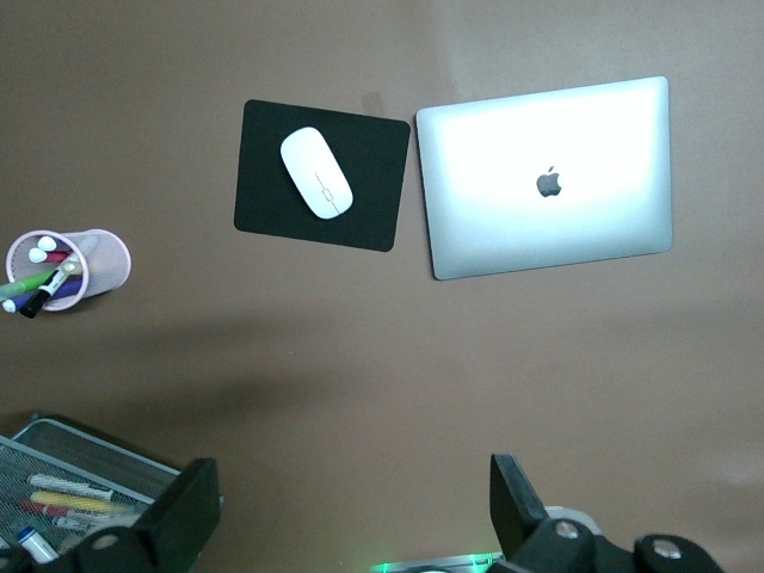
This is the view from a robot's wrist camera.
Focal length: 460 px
Depth estimate for the white mouse, please.
55.4 cm
Based on the wrist camera, what up or down move of the end effector aligns it with the white mouse?
17.3 cm up
The white mouse right of the gripper? Answer yes or no.
No
